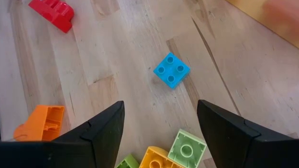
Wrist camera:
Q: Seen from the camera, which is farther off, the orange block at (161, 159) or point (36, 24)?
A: I think point (36, 24).
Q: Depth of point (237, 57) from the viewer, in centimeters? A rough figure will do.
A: Maybe 19 cm.
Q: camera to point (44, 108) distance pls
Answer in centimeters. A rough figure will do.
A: Roughly 21 cm.
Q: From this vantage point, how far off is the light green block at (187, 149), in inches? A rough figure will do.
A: The depth is 7 in.
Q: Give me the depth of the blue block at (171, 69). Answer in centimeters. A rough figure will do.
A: 18 cm, roughly.
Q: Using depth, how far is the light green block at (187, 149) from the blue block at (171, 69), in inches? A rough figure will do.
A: 4 in
